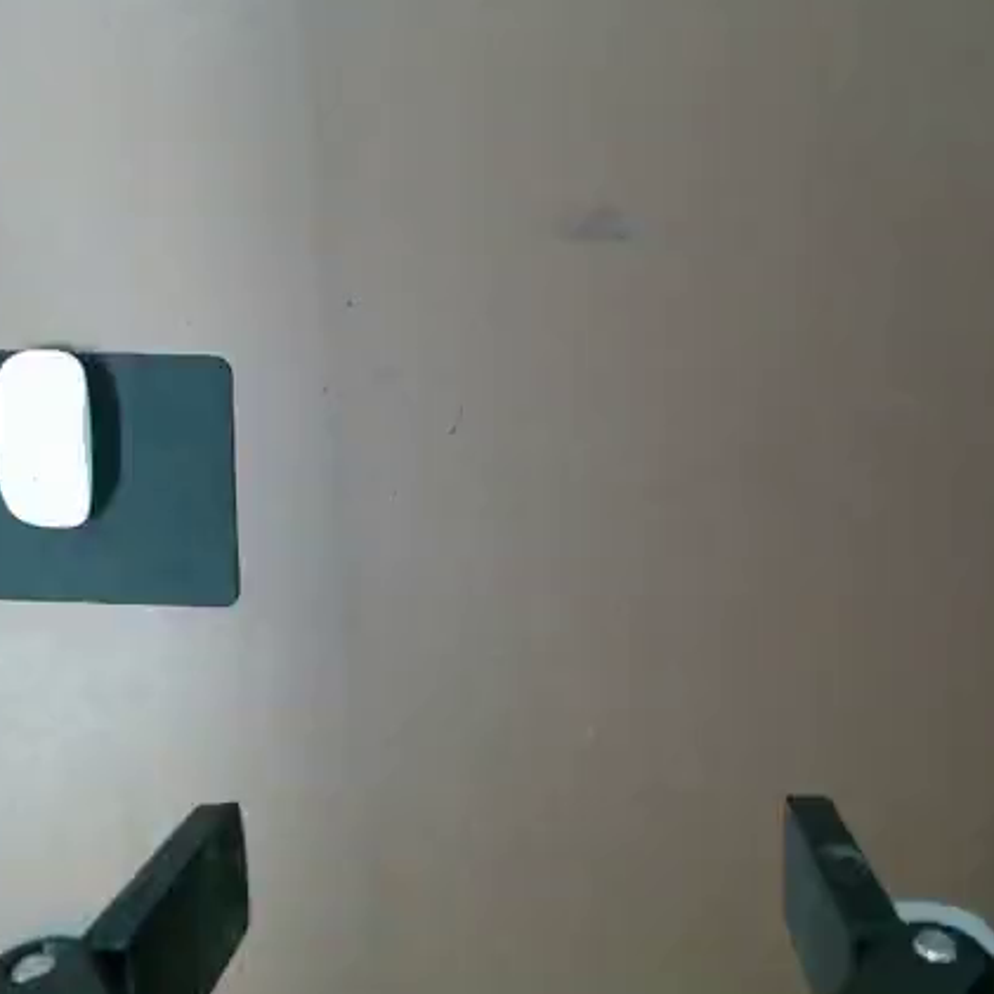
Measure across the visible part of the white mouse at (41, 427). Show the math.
Actual size ≈ 11.3 cm
Endpoints: (41, 350), (41, 527)
Size in the image = 527 − 350 = 177 px
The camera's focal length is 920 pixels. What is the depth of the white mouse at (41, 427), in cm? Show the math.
Depth = focal length × actual size ÷ size in the image = 920 × 11.3 ÷ 177 = 58.7 cm
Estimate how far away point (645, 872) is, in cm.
61.6
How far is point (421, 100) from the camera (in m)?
0.55
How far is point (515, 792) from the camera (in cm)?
61.1
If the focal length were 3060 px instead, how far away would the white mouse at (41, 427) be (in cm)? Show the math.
Depth = focal length × actual size ÷ size in the image = 3060 × 11.3 ÷ 177 = 195.4 cm
